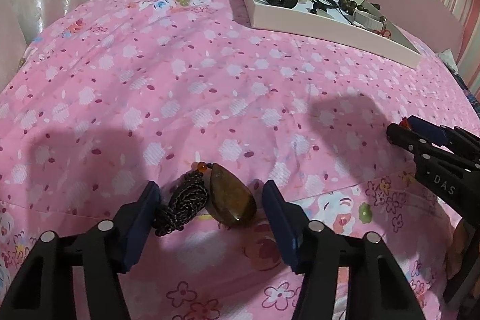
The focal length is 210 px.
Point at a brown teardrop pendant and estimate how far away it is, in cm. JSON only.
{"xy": [232, 197], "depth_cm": 10.8}
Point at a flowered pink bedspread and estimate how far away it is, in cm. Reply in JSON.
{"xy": [176, 87], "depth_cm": 16.5}
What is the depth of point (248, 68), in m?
0.184
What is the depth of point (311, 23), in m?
0.212
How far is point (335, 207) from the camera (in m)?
0.111
